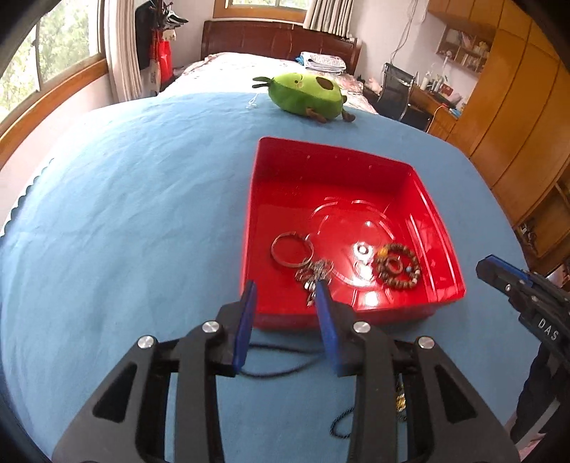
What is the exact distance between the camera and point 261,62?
167.7 cm

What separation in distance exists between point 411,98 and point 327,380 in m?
2.827

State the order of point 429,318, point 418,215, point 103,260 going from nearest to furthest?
point 103,260 < point 429,318 < point 418,215

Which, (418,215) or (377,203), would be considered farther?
(377,203)

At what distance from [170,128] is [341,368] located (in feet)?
1.628

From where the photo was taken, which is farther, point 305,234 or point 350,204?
point 350,204

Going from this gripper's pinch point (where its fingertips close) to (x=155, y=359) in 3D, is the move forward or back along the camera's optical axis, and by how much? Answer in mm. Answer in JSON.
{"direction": "back", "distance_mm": 72}

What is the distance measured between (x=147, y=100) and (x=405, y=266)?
76.7 centimetres

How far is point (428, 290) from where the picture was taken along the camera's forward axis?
0.254 metres

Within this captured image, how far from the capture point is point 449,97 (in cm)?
180.5

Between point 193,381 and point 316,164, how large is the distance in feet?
1.027

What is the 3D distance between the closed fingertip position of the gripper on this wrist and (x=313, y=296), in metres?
0.112

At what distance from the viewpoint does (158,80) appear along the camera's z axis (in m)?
1.443

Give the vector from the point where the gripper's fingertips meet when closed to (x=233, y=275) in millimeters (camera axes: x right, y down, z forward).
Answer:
(-57, 10, 102)

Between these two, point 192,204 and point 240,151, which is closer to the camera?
point 192,204

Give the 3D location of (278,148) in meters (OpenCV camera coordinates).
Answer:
(-0.010, -0.120, 0.290)

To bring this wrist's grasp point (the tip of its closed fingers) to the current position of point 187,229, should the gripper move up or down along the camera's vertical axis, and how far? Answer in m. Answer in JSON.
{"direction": "up", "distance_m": 0.041}

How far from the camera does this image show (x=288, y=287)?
0.235 m

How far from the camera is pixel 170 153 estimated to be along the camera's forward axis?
1.096 feet

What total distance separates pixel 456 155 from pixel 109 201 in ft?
3.269

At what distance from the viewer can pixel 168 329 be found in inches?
7.29

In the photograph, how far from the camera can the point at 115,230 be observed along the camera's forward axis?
23.4cm

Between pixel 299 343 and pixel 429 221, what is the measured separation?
0.243 m

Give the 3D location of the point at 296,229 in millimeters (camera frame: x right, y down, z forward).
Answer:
(14, -6, 283)

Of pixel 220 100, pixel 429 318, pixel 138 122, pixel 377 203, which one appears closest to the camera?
pixel 429 318

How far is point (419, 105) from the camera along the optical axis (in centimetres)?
178.2

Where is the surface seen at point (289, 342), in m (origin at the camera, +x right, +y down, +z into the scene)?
(0.003, 0.108, 0.202)
